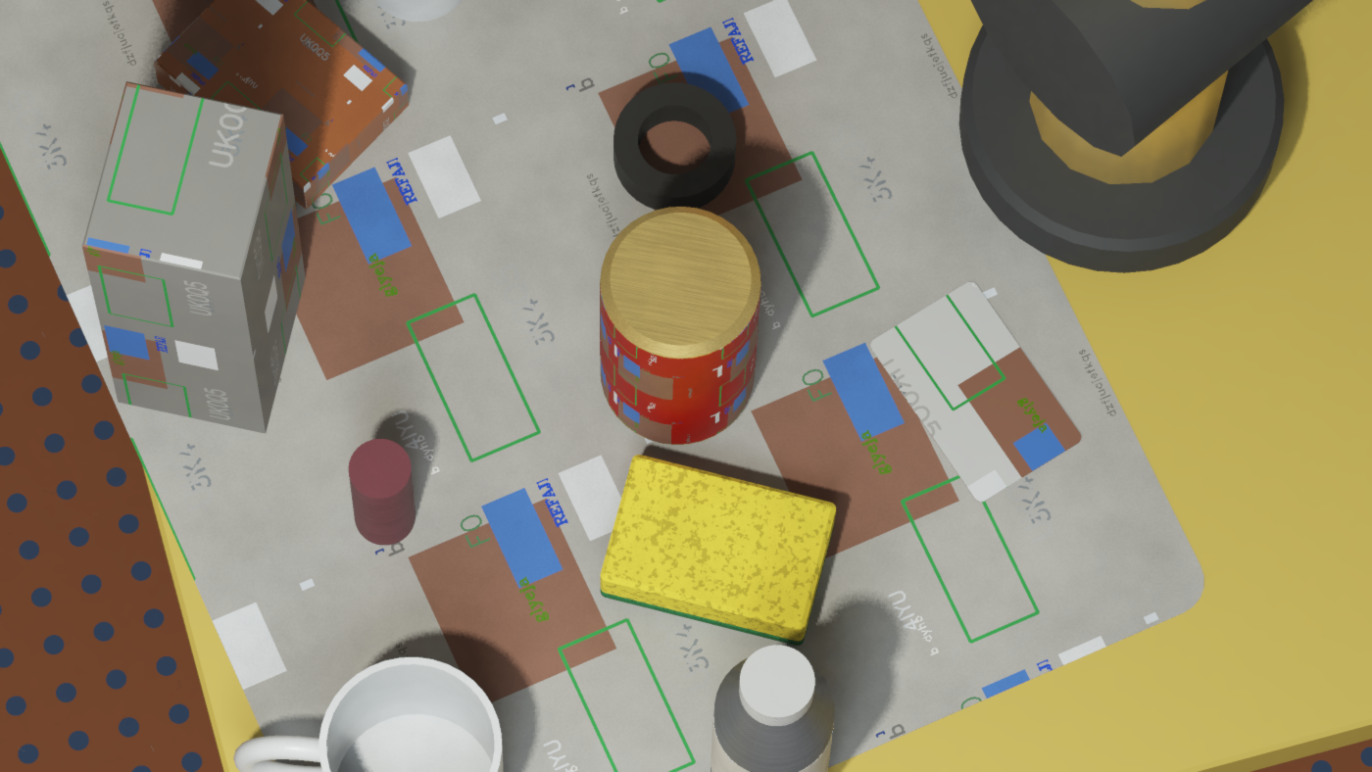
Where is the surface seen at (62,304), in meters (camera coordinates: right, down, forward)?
(-0.350, -0.046, 3.518)

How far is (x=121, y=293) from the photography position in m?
2.537

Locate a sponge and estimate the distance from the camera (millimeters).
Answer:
[717,550], 2632 millimeters

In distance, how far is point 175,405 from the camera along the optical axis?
2.663 meters

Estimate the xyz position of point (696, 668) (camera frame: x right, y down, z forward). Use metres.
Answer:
(0.004, 0.119, 2.643)

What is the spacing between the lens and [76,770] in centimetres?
343.1

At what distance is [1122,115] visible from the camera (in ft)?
8.258

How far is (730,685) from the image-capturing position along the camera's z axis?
252.9 centimetres

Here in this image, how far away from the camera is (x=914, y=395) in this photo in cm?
268.2

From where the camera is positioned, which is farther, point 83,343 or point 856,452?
point 83,343

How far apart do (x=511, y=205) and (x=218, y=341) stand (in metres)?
0.192

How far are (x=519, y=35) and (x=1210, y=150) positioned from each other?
0.306 metres

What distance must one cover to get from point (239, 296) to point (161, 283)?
3.3cm

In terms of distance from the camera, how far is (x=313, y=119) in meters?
2.692

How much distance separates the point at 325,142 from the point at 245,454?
0.455ft

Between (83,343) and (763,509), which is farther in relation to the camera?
(83,343)

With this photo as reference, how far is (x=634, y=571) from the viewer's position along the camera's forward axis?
262.8 centimetres
